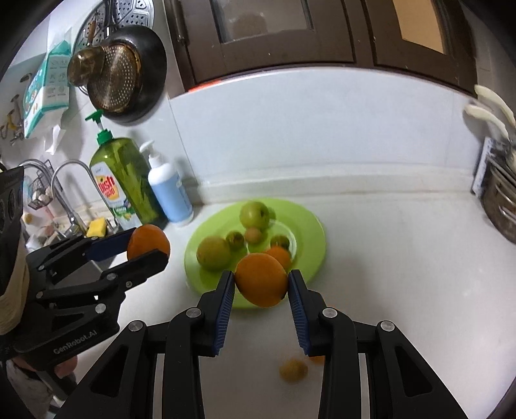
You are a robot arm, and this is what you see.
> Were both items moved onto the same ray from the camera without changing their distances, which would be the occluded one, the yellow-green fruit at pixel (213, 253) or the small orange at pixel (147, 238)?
the yellow-green fruit
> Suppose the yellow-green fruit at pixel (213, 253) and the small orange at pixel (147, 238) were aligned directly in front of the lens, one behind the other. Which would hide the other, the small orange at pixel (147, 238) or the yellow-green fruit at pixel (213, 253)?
the small orange
